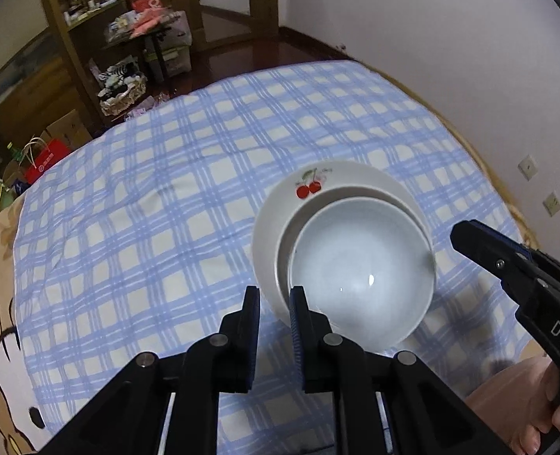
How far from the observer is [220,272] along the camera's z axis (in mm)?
244

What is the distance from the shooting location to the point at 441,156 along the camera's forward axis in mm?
326

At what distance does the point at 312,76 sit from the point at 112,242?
1.505 ft

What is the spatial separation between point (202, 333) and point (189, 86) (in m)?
1.40

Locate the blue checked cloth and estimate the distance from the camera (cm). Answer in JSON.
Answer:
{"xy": [161, 212], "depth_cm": 27.2}

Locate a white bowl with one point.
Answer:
(360, 271)

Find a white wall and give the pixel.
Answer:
[454, 36]

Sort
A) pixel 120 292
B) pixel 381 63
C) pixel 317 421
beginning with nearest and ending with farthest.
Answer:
1. pixel 317 421
2. pixel 120 292
3. pixel 381 63

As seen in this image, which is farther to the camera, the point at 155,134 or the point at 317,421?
the point at 155,134

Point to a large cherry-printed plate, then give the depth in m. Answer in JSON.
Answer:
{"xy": [341, 177], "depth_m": 0.253}

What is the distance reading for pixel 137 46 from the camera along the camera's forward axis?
954 mm

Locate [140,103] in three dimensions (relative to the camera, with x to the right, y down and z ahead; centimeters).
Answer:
(-68.7, -61.8, 93.5)

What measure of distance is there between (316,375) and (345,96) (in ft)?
1.43

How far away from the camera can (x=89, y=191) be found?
0.994ft

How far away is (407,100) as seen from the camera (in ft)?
1.33

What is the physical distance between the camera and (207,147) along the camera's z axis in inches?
12.71

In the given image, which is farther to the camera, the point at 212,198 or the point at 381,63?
the point at 381,63

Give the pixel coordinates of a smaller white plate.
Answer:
(317, 208)

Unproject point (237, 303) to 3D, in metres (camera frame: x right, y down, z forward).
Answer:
(-0.043, 0.076, 0.231)

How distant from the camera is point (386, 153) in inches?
12.14

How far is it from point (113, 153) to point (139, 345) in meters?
0.31

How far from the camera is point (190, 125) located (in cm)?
35.4
